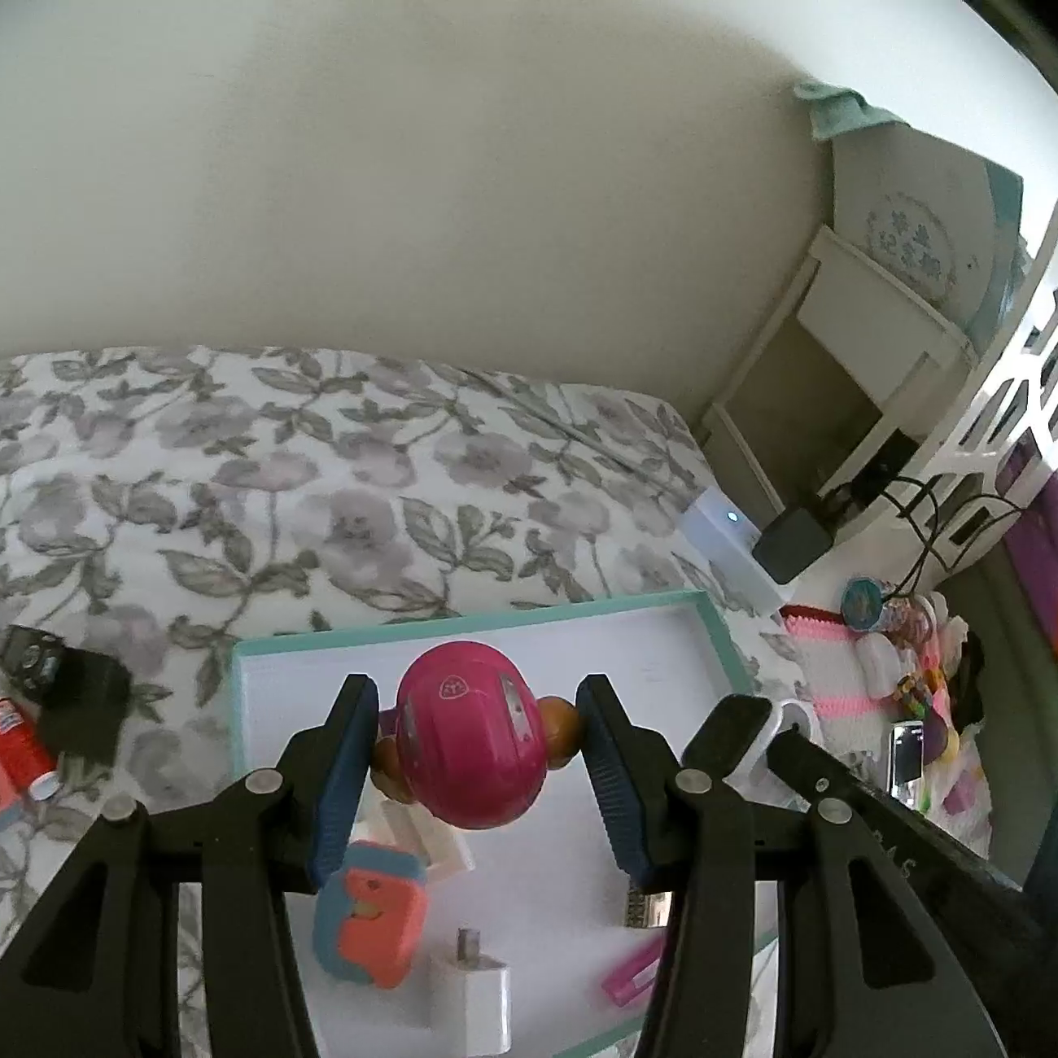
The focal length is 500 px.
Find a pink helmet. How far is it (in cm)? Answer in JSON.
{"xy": [467, 745], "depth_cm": 9.1}
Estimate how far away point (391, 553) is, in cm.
30.3
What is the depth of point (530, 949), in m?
0.19
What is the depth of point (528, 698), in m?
0.10
